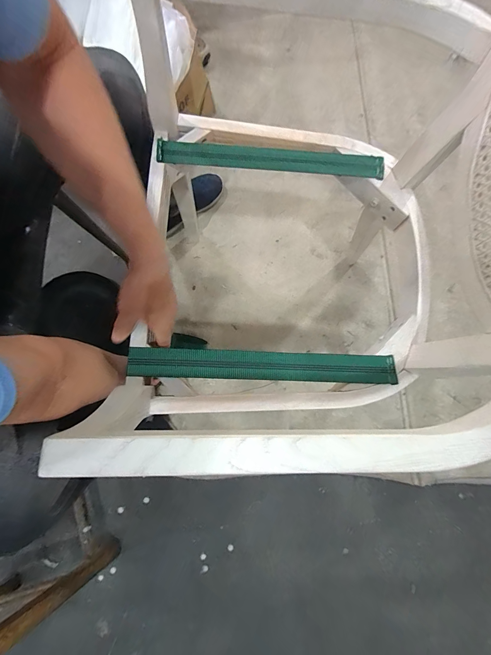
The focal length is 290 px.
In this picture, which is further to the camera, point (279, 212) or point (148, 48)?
point (279, 212)

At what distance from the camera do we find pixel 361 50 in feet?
3.636

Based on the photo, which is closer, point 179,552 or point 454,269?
point 179,552

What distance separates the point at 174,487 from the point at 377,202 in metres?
0.837

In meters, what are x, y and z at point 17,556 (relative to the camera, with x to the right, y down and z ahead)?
(-0.580, 0.583, 0.734)

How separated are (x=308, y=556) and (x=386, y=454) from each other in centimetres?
72.9

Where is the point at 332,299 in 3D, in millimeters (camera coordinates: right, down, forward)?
(274, -87, 907)

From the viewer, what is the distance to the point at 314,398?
0.433 metres

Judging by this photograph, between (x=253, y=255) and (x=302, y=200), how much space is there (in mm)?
259

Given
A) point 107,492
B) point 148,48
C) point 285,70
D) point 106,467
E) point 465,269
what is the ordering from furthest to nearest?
1. point 285,70
2. point 465,269
3. point 107,492
4. point 148,48
5. point 106,467

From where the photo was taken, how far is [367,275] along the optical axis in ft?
3.053

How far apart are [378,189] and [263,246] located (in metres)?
0.468

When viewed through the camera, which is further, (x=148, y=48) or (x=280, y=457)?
(x=148, y=48)

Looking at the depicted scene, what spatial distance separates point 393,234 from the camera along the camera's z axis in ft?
3.073

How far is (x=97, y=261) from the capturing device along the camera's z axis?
93.3 centimetres

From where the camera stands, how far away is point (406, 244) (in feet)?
3.023

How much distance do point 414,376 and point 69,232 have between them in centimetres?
100.9

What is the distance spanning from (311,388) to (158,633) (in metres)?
0.785

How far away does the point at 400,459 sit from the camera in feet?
0.790

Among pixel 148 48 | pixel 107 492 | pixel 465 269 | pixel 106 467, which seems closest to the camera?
pixel 106 467

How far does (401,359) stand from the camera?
0.457 meters

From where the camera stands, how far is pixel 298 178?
100.2cm

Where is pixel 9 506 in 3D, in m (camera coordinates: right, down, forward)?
(-0.255, 0.194, 0.312)
